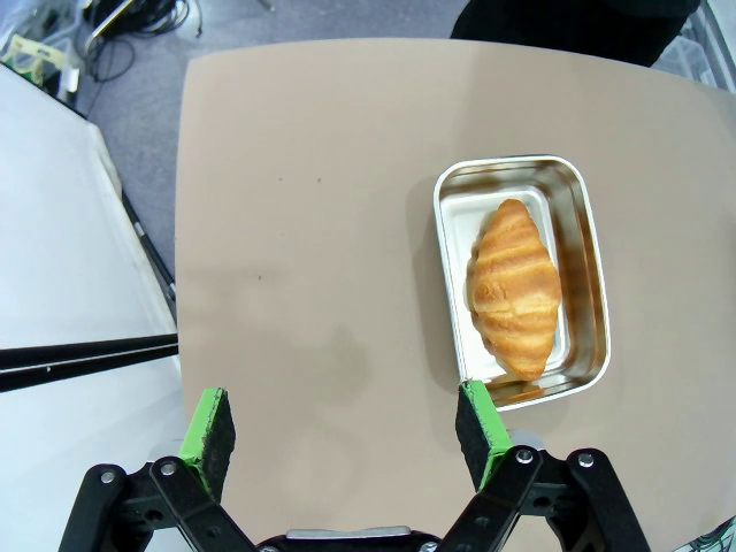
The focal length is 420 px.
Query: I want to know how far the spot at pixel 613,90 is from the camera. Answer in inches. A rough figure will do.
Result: It's 14 inches away.
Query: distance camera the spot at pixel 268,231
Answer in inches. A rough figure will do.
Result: Roughly 14 inches from the viewpoint.
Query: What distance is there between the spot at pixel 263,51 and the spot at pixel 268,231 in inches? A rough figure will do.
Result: About 7 inches.
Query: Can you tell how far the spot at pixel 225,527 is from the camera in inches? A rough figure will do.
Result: Roughly 3 inches.
